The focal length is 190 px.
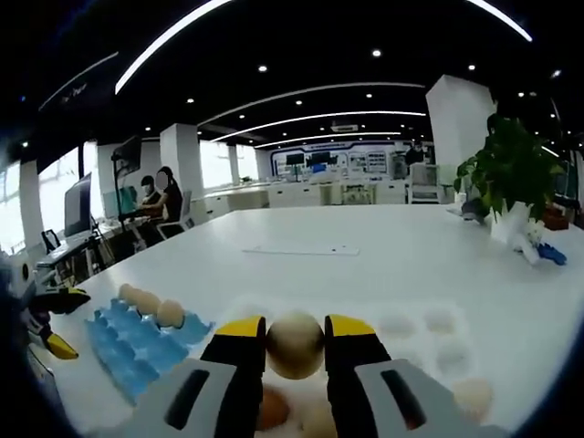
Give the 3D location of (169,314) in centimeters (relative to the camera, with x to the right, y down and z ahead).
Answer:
(-15.6, 10.9, 18.4)

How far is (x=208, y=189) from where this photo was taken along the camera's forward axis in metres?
5.373

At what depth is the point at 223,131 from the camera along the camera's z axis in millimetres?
5260

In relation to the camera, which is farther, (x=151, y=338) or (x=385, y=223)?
(x=385, y=223)

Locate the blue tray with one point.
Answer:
(137, 342)

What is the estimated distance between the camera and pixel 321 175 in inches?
112.38

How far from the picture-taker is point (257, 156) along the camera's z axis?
5.675 m

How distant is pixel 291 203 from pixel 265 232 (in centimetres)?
216.9

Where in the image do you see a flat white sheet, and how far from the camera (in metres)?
(299,249), 0.487 metres

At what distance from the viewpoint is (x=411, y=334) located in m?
0.148

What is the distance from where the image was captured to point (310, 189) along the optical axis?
8.779 feet

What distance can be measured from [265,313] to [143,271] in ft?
1.422

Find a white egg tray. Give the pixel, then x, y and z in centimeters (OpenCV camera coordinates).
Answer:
(429, 345), at (12.9, 11.5, 12.5)

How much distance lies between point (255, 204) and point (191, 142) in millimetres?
2416

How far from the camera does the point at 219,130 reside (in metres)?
5.205

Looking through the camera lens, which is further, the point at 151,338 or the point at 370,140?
the point at 370,140

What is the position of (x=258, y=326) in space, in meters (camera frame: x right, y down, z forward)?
(-0.020, 0.056, 0.096)

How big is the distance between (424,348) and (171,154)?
16.054ft

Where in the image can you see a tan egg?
(295, 347)

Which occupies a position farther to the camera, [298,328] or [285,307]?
[285,307]

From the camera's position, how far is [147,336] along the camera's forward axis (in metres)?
0.159
